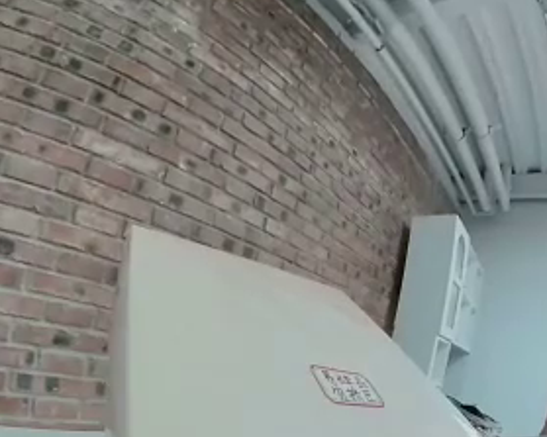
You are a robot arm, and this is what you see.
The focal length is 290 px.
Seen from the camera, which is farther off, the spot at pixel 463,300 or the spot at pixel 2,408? The spot at pixel 463,300.
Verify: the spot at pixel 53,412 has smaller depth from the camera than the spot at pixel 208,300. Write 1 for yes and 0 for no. 0
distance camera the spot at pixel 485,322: Roughly 2.022 metres.
